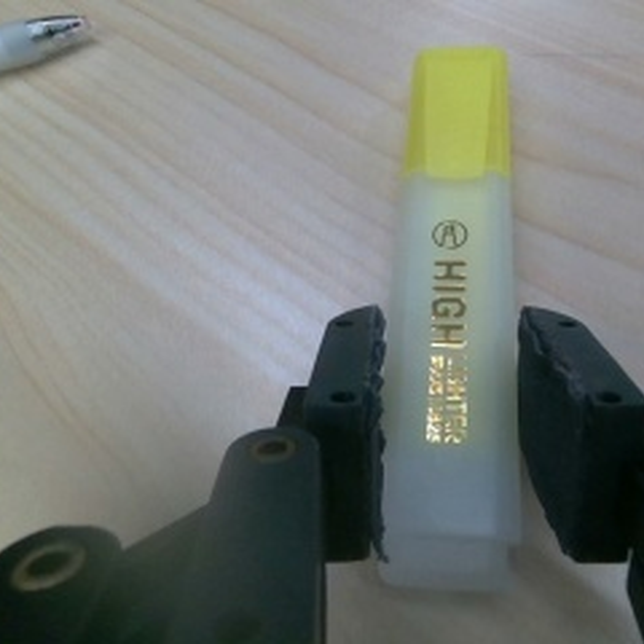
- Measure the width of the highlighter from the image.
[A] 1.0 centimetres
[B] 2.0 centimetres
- [B]
